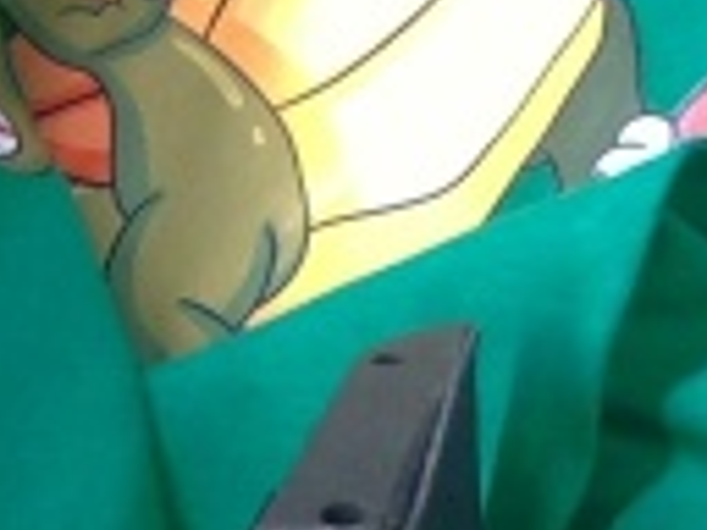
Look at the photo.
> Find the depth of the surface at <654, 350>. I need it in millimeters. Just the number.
112
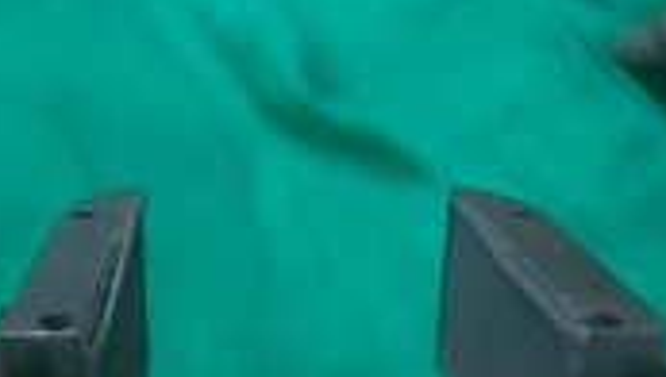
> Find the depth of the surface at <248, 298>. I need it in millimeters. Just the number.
169
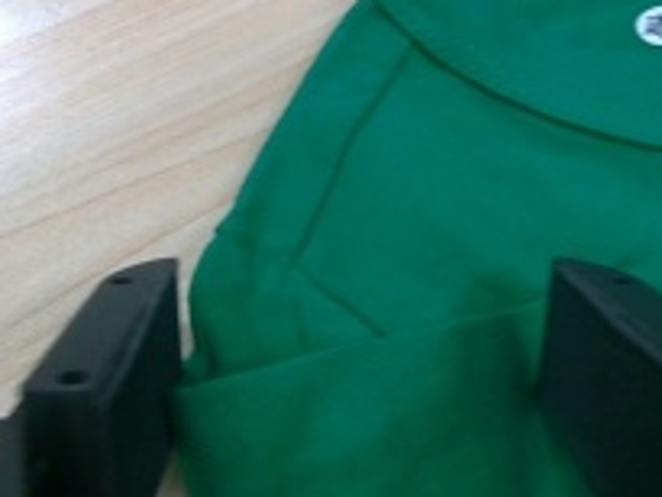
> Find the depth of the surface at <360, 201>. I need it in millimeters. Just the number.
122
